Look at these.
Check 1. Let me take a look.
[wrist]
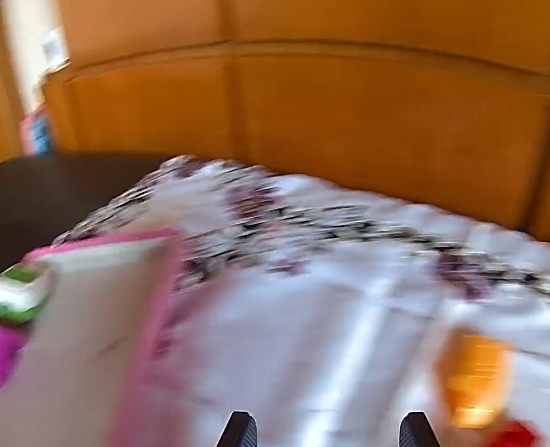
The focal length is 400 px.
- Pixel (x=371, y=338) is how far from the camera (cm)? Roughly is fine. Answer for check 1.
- About 27 centimetres.
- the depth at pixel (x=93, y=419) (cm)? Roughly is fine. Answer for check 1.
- About 23 centimetres.
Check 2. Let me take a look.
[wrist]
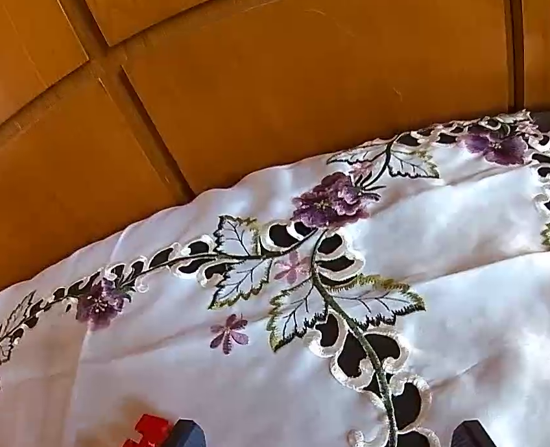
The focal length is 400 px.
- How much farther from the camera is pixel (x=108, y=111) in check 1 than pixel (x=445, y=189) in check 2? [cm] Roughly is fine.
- 38 centimetres.
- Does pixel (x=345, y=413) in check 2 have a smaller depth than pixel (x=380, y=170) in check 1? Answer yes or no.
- Yes.
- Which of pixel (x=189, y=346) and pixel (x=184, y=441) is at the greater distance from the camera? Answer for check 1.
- Pixel (x=189, y=346).
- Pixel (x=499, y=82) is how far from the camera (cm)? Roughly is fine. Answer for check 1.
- About 34 centimetres.
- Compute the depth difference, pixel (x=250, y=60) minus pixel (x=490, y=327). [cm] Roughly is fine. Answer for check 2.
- About 16 centimetres.
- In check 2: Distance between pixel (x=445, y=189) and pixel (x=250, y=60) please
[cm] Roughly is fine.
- About 21 centimetres.
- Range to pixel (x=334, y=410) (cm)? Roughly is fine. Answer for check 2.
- About 18 centimetres.
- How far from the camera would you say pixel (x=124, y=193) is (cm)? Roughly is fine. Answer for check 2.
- About 42 centimetres.
